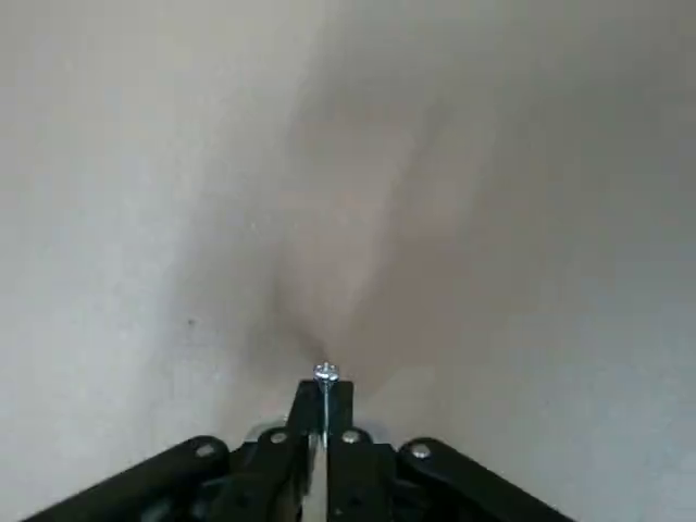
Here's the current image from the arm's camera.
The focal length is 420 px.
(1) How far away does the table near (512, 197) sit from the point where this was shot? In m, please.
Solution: Maybe 0.158m.
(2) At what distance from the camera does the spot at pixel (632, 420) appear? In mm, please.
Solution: Approximately 174mm.
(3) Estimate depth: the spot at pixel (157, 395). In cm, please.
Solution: It's about 17.5cm away.
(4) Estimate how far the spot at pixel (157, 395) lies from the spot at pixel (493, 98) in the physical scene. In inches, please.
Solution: That's roughly 6.9in.
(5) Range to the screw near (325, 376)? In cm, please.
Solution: Somewhere near 15.6cm.
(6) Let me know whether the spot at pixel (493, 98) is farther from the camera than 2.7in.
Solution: yes
